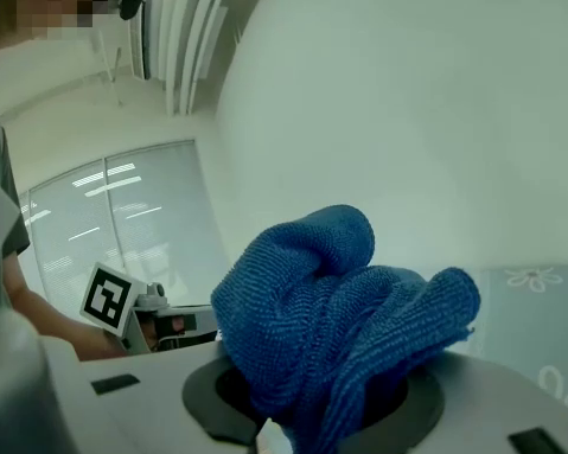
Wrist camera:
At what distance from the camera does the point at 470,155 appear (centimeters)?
28.8 centimeters
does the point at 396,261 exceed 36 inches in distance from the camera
Nope
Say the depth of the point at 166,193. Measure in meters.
1.812 meters
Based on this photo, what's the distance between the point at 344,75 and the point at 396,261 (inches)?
28.3 inches
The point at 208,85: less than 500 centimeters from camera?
Yep
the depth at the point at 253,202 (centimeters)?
156.0 centimeters
